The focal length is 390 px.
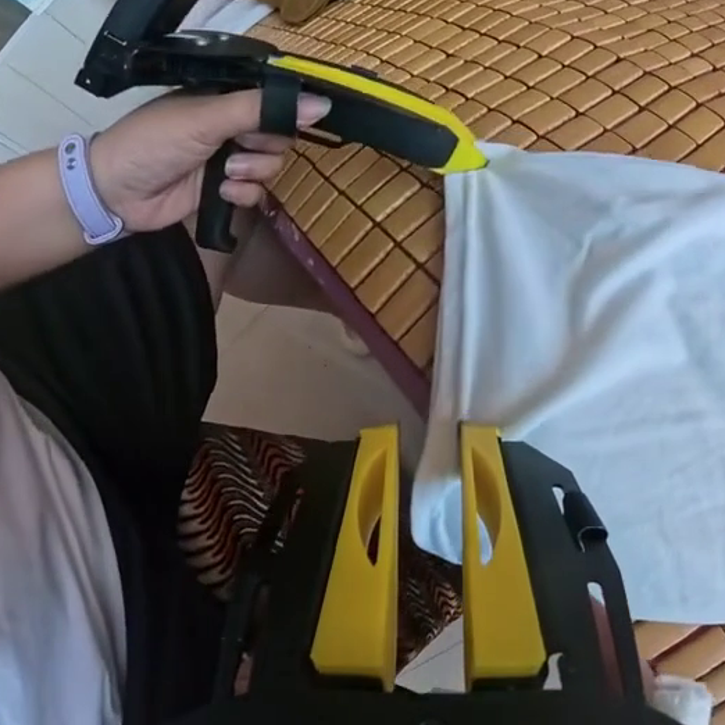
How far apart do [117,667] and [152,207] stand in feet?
0.689

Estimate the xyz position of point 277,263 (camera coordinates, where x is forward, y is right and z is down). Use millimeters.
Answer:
(449, -100, -115)

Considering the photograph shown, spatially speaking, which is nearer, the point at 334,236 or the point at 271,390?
the point at 334,236

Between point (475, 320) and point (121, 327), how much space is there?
0.225 metres

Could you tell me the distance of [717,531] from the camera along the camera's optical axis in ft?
0.345

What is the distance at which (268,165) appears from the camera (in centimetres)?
19.1

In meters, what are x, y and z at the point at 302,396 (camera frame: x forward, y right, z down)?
(0.913, -0.143, 0.077)

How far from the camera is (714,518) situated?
0.107 meters

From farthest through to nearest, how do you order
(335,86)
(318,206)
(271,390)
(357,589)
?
(271,390), (318,206), (335,86), (357,589)

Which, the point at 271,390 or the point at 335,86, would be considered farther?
the point at 271,390

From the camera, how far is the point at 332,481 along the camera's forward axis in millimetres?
92

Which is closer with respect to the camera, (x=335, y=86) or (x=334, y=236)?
(x=335, y=86)

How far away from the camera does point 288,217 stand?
285 mm

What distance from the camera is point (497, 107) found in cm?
22.6

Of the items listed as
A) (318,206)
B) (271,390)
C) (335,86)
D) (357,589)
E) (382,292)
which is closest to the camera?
(357,589)

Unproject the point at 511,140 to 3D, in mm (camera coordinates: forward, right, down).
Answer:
(212, 85, -140)

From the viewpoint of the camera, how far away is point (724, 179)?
0.142 m

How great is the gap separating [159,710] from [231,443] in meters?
0.248

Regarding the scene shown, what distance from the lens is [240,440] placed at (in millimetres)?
363

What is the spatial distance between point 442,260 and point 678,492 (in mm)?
160

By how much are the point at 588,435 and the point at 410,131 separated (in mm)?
163

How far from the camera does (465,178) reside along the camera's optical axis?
0.202m

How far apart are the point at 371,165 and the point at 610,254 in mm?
166
